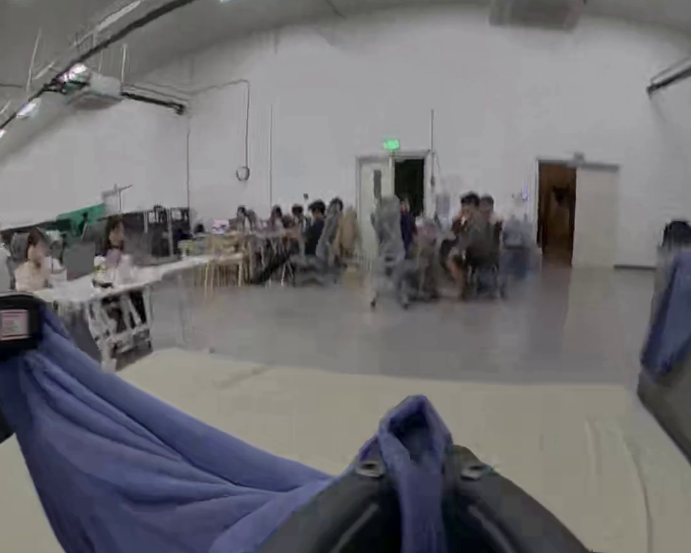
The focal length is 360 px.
Operator: Does the camera see pixel (216,313) from a shorter distance than pixel (687,363)?
Options: Yes | No
Robot: No
Operator: What distance is pixel (146,236) from the camera at?
Options: 0.75 m | 2.79 m | 1.80 m | 1.16 m
Robot: 2.79 m
Operator: distance camera pixel (508,54)
Options: 9.25 m | 24.16 m | 5.73 m | 14.95 m
Robot: 5.73 m
Operator: Tell me the distance from the viewpoint to pixel (407,56).
Options: 6.41 m | 22.98 m | 15.02 m | 9.81 m
Robot: 6.41 m
Operator: What's the distance from my viewpoint to pixel (257,30)?
Options: 11.39 m | 7.26 m
Robot: 7.26 m
